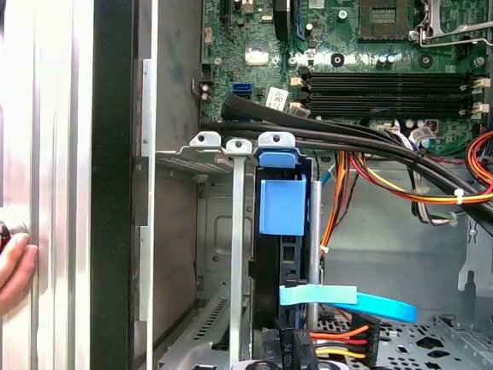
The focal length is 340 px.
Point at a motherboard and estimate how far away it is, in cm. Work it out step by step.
Location: (335, 60)
Edge pixels: (202, 52), (472, 81)
Size in pixels = sqrt((472 - 202)**2 + (81 - 52)**2) = 272 px
Real size ~ 23.3 cm
Distance from the camera = focal length * real size / size in pixels = 340 * 23.3 / 272 = 29.1 cm
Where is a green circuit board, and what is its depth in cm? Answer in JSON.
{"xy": [333, 36], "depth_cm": 29.5}
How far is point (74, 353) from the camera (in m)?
0.34
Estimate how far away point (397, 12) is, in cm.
28.9
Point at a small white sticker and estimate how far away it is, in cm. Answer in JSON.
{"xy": [276, 98], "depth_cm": 23.2}
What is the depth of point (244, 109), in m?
0.24
